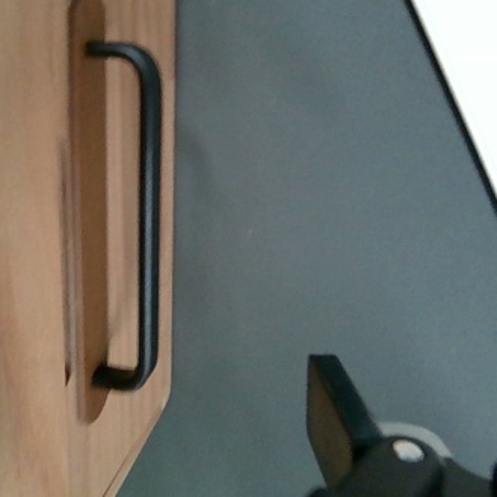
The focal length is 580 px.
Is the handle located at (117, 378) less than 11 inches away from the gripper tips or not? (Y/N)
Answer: Y
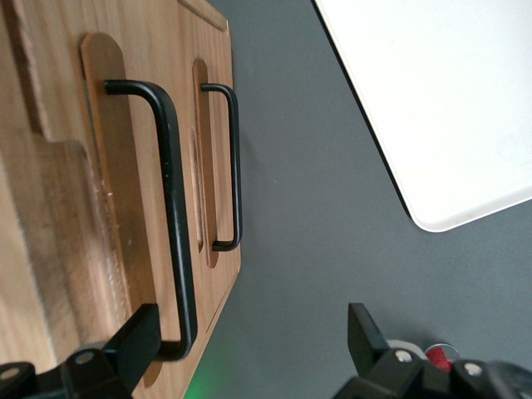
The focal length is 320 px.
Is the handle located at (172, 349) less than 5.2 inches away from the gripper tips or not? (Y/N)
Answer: Y
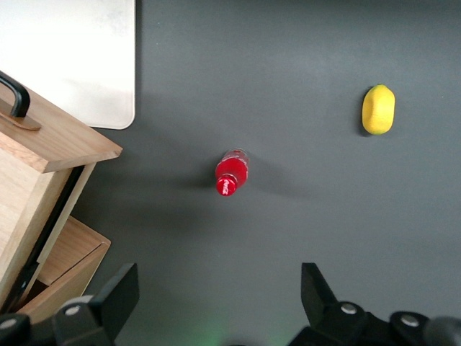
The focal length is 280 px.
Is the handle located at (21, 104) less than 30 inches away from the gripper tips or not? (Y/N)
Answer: Y
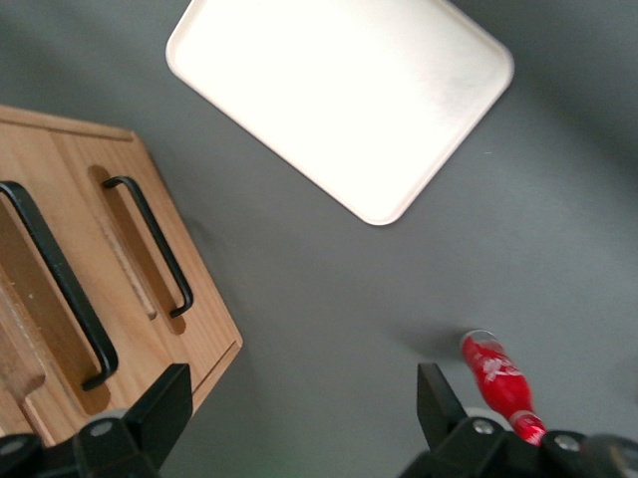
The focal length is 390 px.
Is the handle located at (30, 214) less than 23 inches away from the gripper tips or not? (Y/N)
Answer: Y
